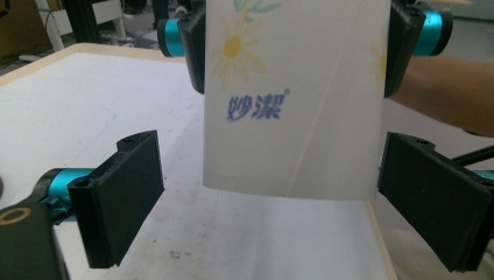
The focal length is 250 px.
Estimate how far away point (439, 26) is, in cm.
8.7
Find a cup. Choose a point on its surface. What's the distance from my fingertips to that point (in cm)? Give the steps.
Where the fingertips would meet: at (268, 156), depth ≈ 11.4 cm
Cup: at (291, 105), depth ≈ 7.9 cm
Forward = object depth - fingertip depth = 7.9 - 11.4 = -3.5 cm
Right of the fingertips ≈ 0.4 cm
Down from the fingertips ≈ -1.8 cm
Total distance = sqrt(forward^2 + right^2 + down^2) = sqrt((-3.5)^2 + 0.4^2 + (-1.8)^2) = 4.0 cm
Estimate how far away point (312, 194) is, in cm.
8.1
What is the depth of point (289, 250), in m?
0.202
